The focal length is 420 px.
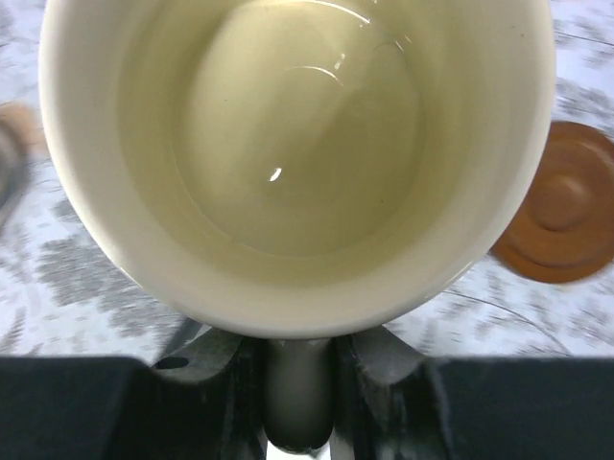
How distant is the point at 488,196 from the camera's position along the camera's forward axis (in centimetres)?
8.0

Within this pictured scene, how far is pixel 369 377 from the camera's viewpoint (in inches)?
2.68

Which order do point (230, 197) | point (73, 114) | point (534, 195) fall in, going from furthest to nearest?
1. point (534, 195)
2. point (230, 197)
3. point (73, 114)

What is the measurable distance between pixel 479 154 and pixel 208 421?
72mm

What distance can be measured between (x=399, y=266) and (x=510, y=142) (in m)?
0.03

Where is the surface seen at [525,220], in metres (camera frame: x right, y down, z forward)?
(0.147, -0.006, 0.280)

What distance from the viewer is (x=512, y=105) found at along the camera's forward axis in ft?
0.26

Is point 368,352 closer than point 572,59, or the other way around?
point 368,352

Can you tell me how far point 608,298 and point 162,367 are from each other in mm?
318

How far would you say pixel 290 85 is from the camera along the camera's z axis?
122mm

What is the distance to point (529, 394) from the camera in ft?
0.10

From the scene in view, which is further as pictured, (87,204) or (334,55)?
(334,55)

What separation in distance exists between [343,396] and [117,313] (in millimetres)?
240

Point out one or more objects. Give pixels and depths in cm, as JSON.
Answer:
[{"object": "cream-yellow mug", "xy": [297, 163], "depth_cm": 12.3}]

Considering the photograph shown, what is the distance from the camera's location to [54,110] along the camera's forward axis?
72mm

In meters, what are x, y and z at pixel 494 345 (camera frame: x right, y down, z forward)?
(0.129, 0.080, 0.286)

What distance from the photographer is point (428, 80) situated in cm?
10.8

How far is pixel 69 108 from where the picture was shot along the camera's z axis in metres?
0.07
